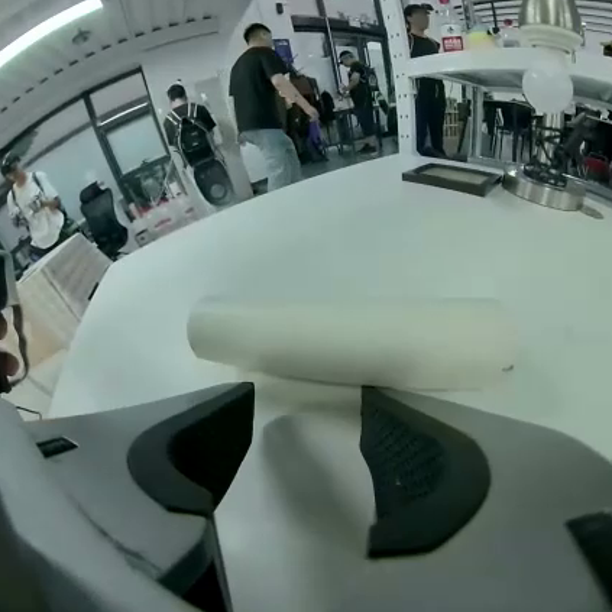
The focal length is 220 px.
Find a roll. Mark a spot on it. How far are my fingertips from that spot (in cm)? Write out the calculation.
Where the fingertips would meet: at (297, 378), depth ≈ 10.7 cm
Roll: at (404, 345), depth ≈ 8.9 cm
Ahead = object depth - fingertip depth = 8.9 - 10.7 = -1.8 cm
Right of the fingertips ≈ 4.8 cm
Down from the fingertips ≈ -2.3 cm
Distance = √(ahead² + right² + down²) = √((-1.8)² + 4.8² + (-2.3)²) = 5.6 cm
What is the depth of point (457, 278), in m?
0.153
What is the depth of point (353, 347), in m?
0.094
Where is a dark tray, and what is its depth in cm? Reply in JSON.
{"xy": [465, 180], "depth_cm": 29.5}
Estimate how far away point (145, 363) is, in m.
0.144
